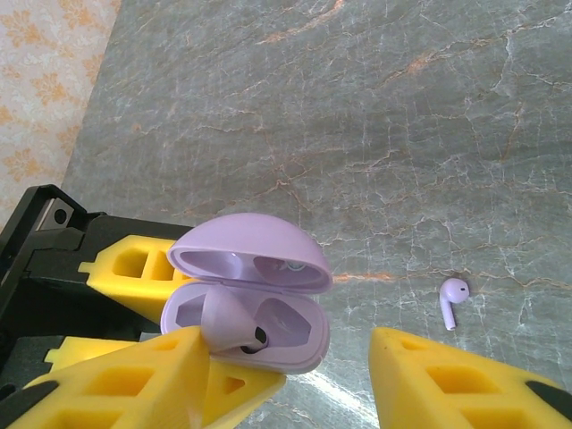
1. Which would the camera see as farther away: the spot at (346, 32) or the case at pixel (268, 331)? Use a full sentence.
Ranking the spot at (346, 32) and the case at pixel (268, 331) by depth, the farther comes out as the spot at (346, 32).
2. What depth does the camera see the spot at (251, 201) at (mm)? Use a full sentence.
From the viewpoint of this photo, the spot at (251, 201) is 343mm away.
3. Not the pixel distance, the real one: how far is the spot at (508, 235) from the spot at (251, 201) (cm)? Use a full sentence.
The direct distance between the spot at (508, 235) and the spot at (251, 201) works out to 21.7cm.
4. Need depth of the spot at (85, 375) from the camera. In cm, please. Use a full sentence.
The spot at (85, 375) has a depth from the camera of 6.5cm.
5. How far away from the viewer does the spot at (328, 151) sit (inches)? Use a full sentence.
In this image, the depth of the spot at (328, 151) is roughly 12.0in.
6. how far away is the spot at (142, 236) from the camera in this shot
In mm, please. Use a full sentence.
The camera sees the spot at (142, 236) at a depth of 120mm.
